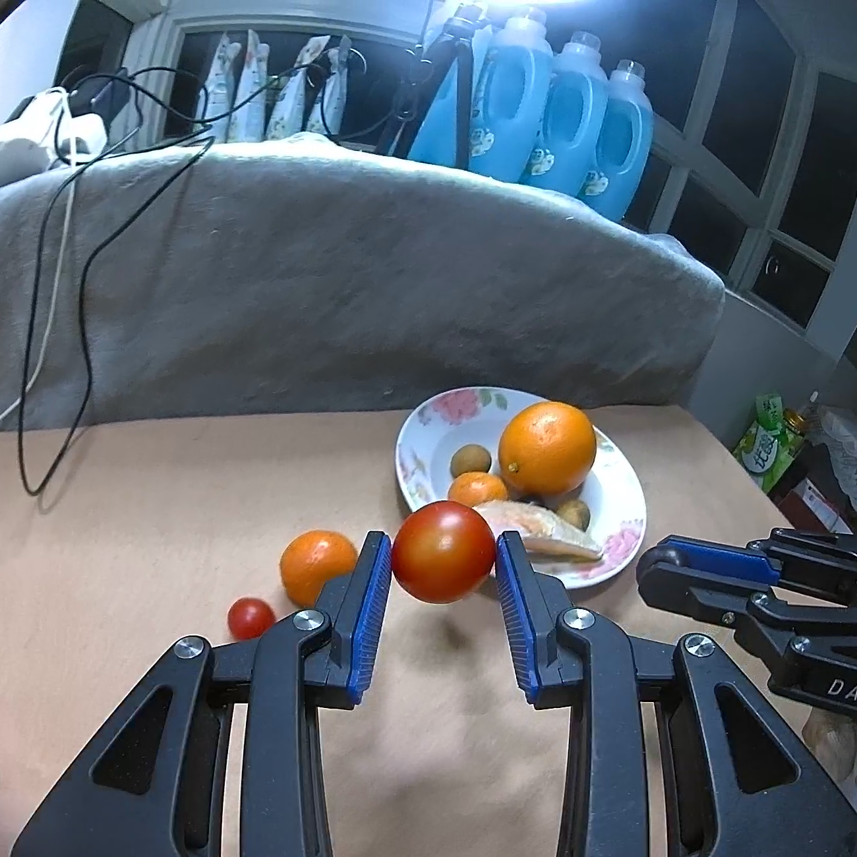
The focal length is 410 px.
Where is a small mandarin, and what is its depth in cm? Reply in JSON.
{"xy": [476, 490], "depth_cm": 23.8}
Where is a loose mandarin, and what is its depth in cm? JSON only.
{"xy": [318, 567], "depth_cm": 17.4}
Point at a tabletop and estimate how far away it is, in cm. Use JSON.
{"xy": [122, 515], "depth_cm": 18.5}
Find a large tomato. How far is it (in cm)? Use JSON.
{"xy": [443, 551], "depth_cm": 11.4}
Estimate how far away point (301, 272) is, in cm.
22.7
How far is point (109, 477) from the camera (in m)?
0.20
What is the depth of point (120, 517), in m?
0.18
